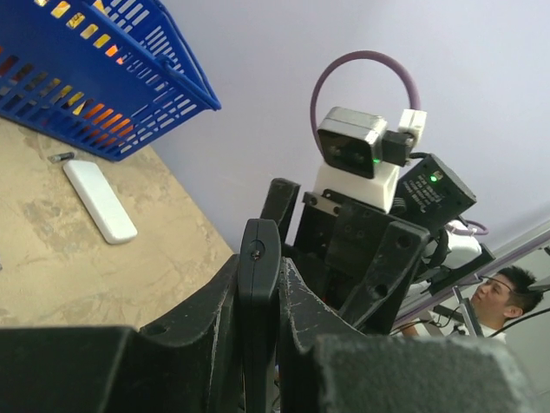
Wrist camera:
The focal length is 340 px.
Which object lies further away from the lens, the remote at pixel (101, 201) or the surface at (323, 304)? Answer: the remote at pixel (101, 201)
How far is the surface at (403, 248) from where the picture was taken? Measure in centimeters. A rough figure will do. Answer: roughly 20 centimeters
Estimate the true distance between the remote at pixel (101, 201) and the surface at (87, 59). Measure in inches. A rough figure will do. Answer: roughly 7 inches
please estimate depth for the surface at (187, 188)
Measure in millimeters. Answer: roughly 795 millimeters
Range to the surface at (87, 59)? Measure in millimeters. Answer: roughly 401 millimeters
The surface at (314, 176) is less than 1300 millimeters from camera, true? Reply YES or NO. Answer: YES
